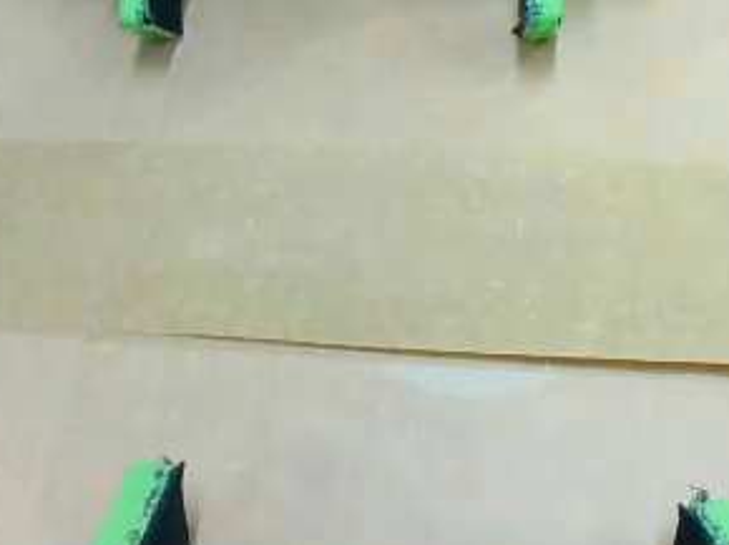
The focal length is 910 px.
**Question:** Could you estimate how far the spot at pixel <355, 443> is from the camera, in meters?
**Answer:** Approximately 0.156 m

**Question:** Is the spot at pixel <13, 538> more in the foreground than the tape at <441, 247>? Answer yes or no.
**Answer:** Yes

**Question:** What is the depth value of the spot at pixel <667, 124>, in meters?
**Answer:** Approximately 0.186 m

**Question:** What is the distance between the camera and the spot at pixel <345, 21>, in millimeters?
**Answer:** Approximately 211 mm

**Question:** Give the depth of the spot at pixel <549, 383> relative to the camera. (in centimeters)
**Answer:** Approximately 15.9 cm

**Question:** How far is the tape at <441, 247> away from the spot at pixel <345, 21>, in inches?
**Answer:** Approximately 2.7 in

